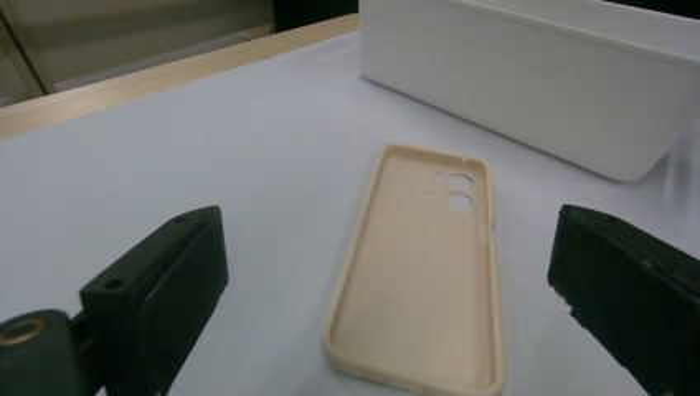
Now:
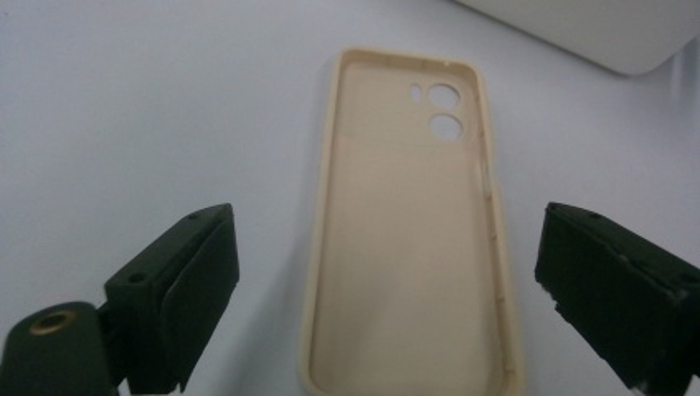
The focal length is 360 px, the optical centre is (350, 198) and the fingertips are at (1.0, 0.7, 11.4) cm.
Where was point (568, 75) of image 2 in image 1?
[568, 178]
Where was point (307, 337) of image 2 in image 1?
[331, 319]
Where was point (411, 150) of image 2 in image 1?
[430, 213]
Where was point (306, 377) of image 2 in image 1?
[327, 340]
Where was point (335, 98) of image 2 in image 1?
[377, 174]
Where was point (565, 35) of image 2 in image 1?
[563, 148]
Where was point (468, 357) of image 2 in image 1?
[459, 359]
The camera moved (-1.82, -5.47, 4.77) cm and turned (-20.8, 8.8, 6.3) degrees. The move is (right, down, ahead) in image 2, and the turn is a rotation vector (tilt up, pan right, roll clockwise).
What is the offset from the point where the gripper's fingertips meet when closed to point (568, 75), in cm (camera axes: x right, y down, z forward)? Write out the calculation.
Same point in image 1: (568, 178)
Lens distortion: small
Corrected for the turn = (568, 178) rotated by (20.8, -8.8, -6.3) degrees = (505, 23)
Shift in x = 505 − 568 = -63 px
Pixels from centre = 505 − 350 = 155 px
Depth = (focal length × move right − pixels from centre × move ahead) / shift = (360 × (-1.82) − 155 × 4.77) / (-63) = (-655.2 − 739.35) / (-63) = -1394.55 / (-63) = 22.1 cm
Right of the camera ≈ 13.6 cm
Down from the camera ≈ -7.7 cm
From the fingertips = (right, down, depth) − fingertips = (13.6, -7.7, 22.1) − (1.0, 0.7, 11.4) = (12.6, -8.4, 10.7) cm
Between the fingers? no
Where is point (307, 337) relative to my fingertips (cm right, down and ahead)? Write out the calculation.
Same point in image 1: (331, 319)
Lens distortion: small
Corrected for the turn = (331, 319) rotated by (20.8, -8.8, -6.3) degrees = (283, 189)
Shift in y = 189 − 337 = -148 px
Pixels from centre = 189 − 198 = -9 px
Depth = (focal length × move down − pixels from centre × move ahead) / shift = (360 × (-5.47) − (-9) × 4.77) / (-148) = (-1969.2 − (-42.93)) / (-148) = -1926.27 / (-148) = 13.0 cm
Right of the camera = (x − centre x) × depth / focal length = (307 − 350) × 13.0 / 360 = -1.6 cm
Down from the camera = (y − centre y) × depth / focal length = (337 − 198) × 13.0 / 360 = 5.0 cm
From the fingertips = (right, down, depth) − fingertips = (-1.6, 5.0, 13.0) − (1.0, 0.7, 11.4) = (-2.6, 4.3, 1.6) cm
Between the fingers? no
